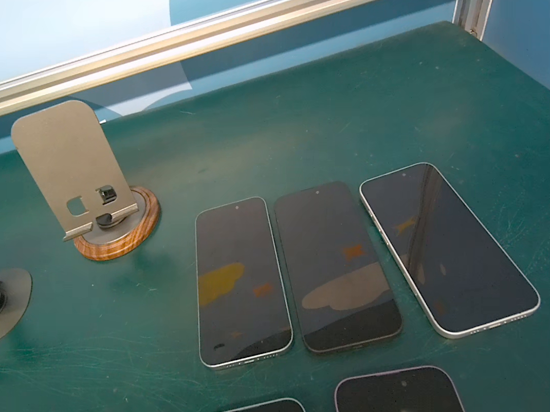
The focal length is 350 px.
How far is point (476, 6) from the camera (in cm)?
47.9
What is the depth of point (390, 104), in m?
0.398
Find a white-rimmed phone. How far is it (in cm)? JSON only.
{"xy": [474, 291], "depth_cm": 24.2}
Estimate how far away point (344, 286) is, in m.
0.265
